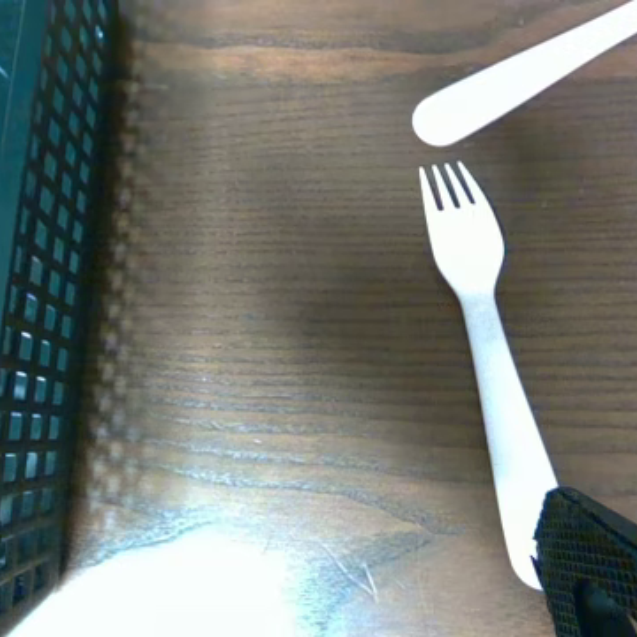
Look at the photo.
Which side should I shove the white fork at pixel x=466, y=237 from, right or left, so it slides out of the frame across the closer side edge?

left

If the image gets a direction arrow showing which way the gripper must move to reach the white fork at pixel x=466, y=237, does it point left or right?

right

